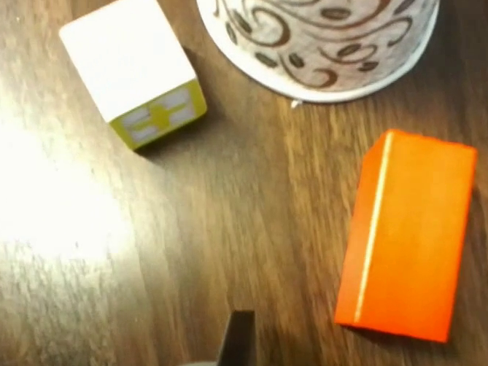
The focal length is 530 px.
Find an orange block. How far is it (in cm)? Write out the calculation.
Pixel: (410, 237)
Edges: (390, 334), (424, 135)
Apparent size = √((424 - 390)² + (334 - 135)²) = 202 px
Physical size ≈ 5.8 cm
Depth = focal length · physical size / apparent size = 530 · 5.8 / 202 = 15.2 cm
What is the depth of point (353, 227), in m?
0.17
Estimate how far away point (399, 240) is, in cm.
15.3
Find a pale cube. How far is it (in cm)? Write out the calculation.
Pixel: (140, 69)
Edges: (89, 94), (180, 45)
Apparent size = √((180 - 89)² + (94 - 45)²) = 103 px
Physical size ≈ 2.9 cm
Depth = focal length · physical size / apparent size = 530 · 2.9 / 103 = 14.9 cm
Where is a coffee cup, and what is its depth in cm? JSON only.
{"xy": [325, 40], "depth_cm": 15.1}
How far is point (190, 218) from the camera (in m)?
0.18
